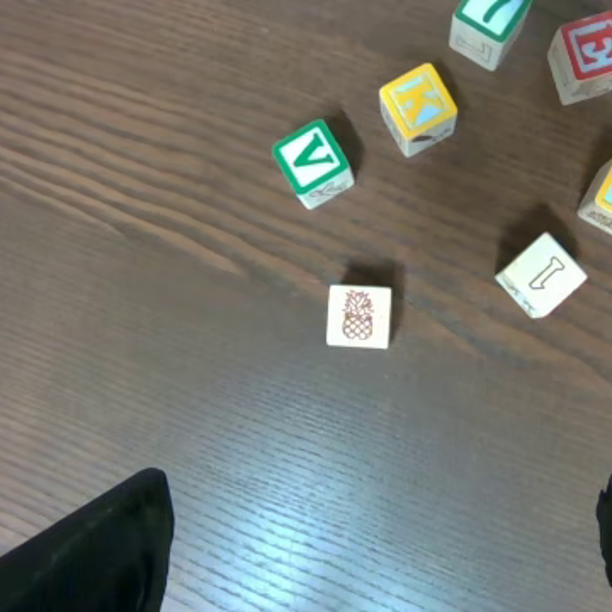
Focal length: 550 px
Is the green-framed cube located at (311, 158) on the left or right of the gripper as seen in the photo? Format: JSON -> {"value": "left"}
What forward distance along the tool axis separates the fingertips from the pineapple-picture block located at (361, 305), in m? Format: JSON -> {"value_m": 0.172}
Distance between end-effector fingertips and the plain block located at (541, 277), in m? Format: JSON -> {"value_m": 0.194}
Estimate how far the pineapple-picture block located at (361, 305) sits to the left or right of the gripper tips. Give it in m. Format: JSON Positive means right. -> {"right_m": -0.010}
